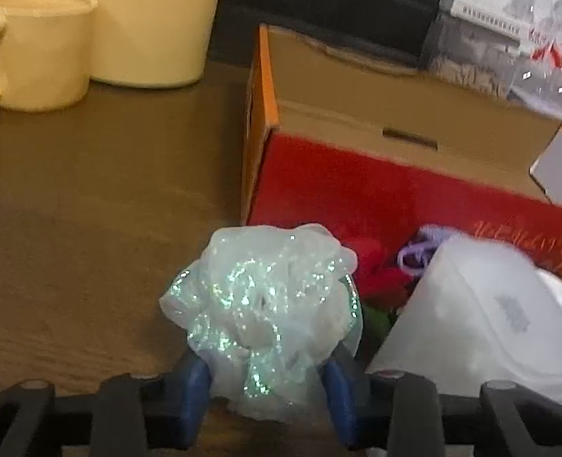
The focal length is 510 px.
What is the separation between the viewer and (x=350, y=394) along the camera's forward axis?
0.342ft

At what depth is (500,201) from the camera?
0.25 metres

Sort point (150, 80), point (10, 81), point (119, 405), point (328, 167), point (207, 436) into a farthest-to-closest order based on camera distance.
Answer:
1. point (150, 80)
2. point (10, 81)
3. point (328, 167)
4. point (207, 436)
5. point (119, 405)

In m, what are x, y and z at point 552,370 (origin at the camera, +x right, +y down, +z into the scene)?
(0.074, 0.038, 0.120)

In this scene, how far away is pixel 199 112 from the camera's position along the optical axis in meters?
0.40

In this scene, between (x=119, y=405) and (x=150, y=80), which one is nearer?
(x=119, y=405)

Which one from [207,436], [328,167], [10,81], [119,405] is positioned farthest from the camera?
[10,81]

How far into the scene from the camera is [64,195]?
0.879ft

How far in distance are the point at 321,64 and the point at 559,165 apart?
0.27 meters

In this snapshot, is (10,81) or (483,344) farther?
(10,81)

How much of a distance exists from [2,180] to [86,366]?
14.4 cm

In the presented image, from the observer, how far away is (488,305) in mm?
137

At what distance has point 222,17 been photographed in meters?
0.53

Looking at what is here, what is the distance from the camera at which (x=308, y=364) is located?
12.0cm

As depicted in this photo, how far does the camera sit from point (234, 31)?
533 millimetres

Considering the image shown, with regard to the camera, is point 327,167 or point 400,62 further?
point 400,62

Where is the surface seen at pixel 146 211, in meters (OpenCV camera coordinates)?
(-0.075, -0.009, 0.274)

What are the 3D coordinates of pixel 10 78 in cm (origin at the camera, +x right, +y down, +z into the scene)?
(-19.5, -10.9, 31.8)

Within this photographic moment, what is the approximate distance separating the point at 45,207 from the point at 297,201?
0.14m

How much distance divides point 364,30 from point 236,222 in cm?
34.6

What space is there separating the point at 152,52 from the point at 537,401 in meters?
0.40

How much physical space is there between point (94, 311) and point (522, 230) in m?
0.23

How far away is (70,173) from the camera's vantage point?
28.8 cm
